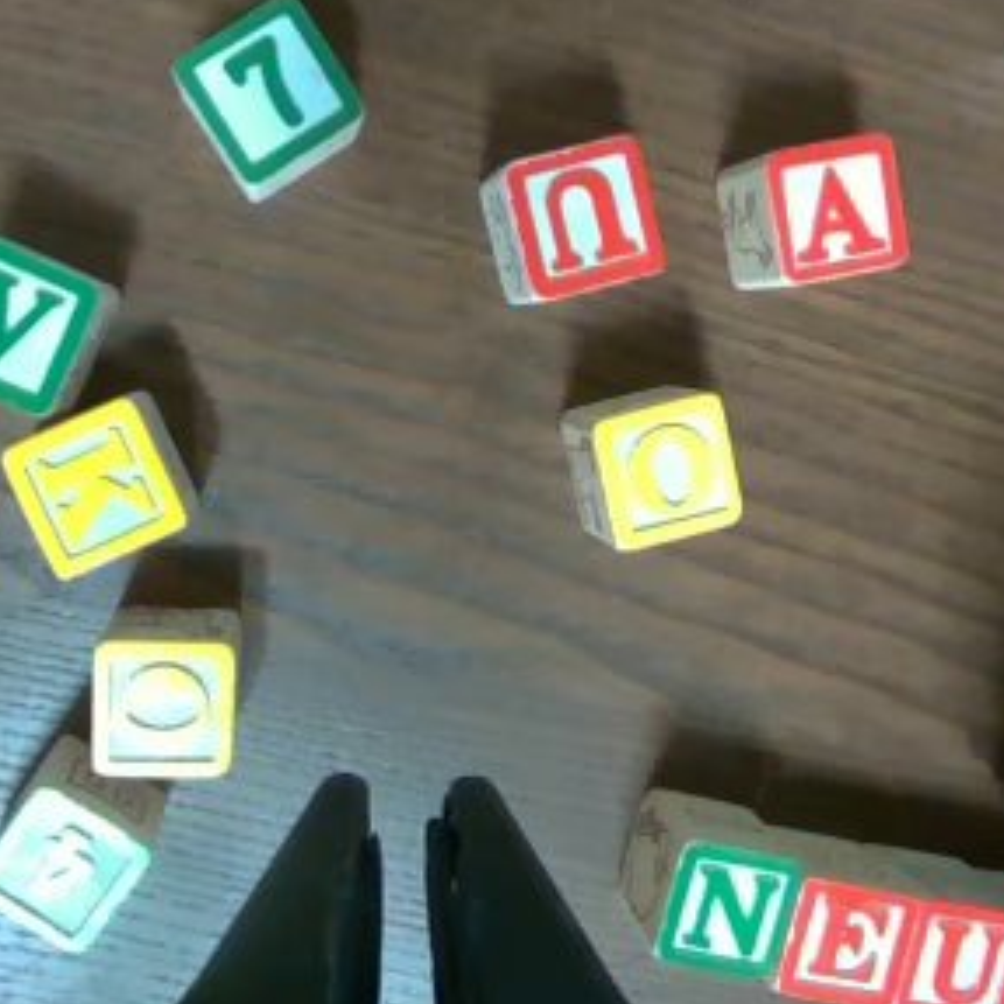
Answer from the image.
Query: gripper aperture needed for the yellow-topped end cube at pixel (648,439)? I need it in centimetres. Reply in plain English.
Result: Edge to edge, the yellow-topped end cube at pixel (648,439) spans 3.6 cm.
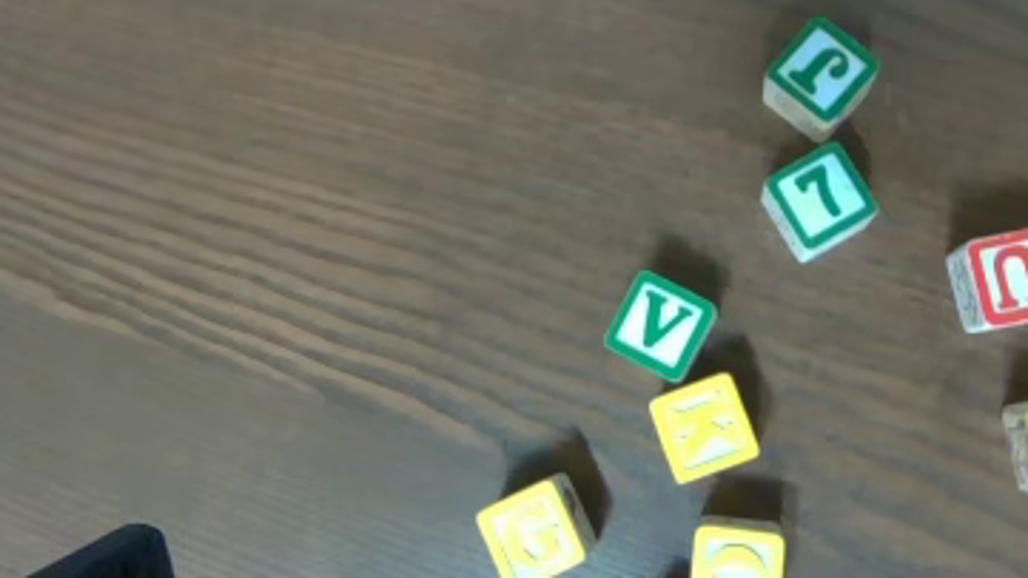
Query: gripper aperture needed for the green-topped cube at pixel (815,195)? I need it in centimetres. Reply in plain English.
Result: Edge to edge, the green-topped cube at pixel (815,195) spans 3.2 cm.
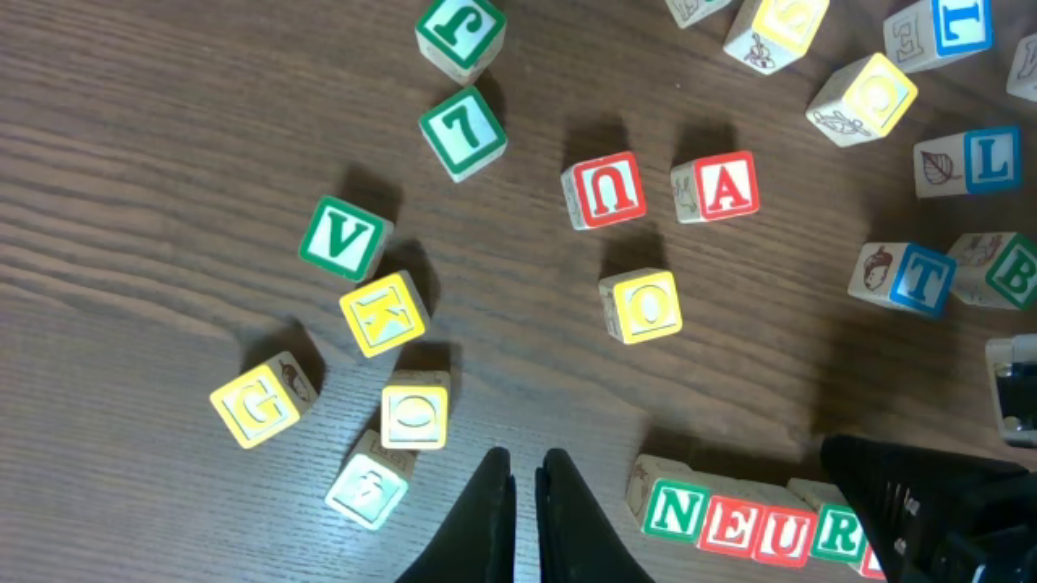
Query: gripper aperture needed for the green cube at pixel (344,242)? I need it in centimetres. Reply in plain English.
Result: Edge to edge, the green cube at pixel (344,242) spans 3.2 cm.
